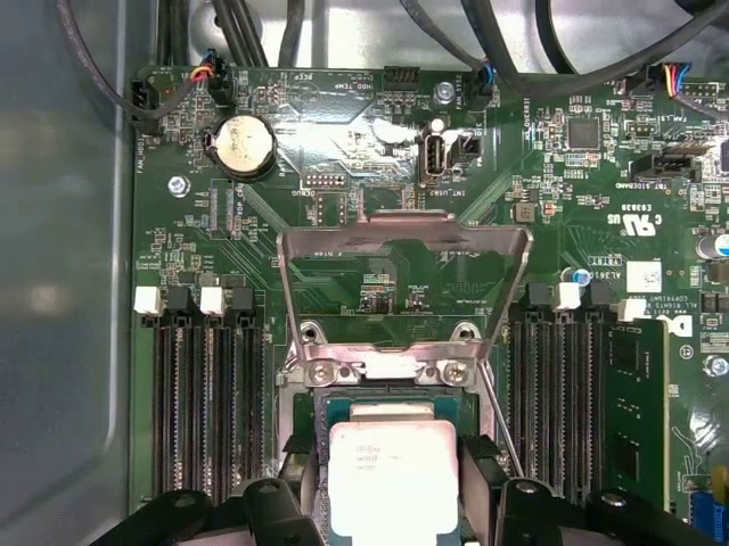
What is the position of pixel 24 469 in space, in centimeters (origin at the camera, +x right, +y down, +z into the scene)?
(-8.5, 4.8, 11.1)

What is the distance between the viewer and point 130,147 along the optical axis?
0.521 feet

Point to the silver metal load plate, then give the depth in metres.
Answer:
(406, 231), 0.163 metres

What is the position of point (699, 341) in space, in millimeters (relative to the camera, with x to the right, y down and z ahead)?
(124, 24, 165)

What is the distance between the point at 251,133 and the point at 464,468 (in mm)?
129

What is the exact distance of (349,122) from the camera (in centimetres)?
16.3

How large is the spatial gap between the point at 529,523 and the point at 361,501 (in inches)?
2.39

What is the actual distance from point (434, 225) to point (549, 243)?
4.3 cm

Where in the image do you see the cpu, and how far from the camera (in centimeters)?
(394,471), 13.4 centimeters

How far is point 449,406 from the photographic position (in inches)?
6.05

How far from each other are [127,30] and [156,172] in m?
0.050

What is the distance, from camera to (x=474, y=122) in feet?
0.541

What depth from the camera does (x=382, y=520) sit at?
0.437 ft

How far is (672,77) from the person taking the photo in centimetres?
14.8

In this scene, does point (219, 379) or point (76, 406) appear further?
point (219, 379)

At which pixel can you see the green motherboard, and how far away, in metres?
[341,170], 0.163 metres

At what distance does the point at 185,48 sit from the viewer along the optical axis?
0.177 meters

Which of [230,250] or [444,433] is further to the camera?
[230,250]

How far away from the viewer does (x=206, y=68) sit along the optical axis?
14.1 cm
